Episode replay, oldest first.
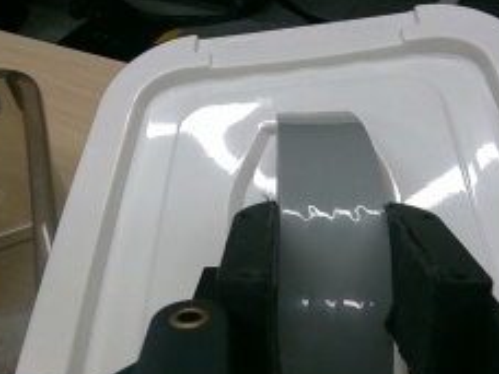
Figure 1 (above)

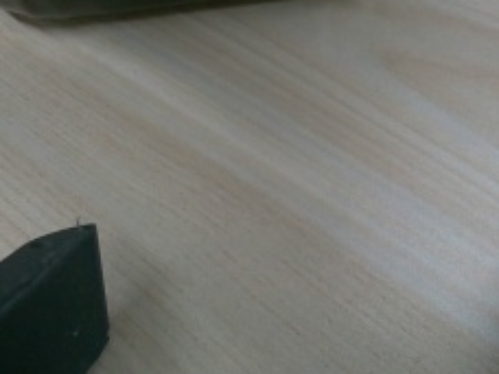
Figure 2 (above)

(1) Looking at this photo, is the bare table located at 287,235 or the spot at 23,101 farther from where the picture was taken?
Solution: The spot at 23,101
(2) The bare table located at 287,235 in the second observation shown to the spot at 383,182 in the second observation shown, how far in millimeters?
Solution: 26 millimeters
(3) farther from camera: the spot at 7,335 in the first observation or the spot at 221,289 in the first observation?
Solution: The spot at 7,335 in the first observation
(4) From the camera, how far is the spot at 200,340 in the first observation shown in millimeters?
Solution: 66 millimeters
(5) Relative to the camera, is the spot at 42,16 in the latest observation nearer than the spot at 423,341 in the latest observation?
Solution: Nope
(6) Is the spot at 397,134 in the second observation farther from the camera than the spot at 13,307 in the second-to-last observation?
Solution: Nope
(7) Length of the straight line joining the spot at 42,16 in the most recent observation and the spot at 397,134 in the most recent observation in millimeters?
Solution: 102 millimeters
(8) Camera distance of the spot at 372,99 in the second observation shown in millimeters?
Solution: 122 millimeters
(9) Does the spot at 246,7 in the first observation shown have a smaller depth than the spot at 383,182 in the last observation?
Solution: Nope
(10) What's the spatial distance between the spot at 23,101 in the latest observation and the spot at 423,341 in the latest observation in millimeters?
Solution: 114 millimeters
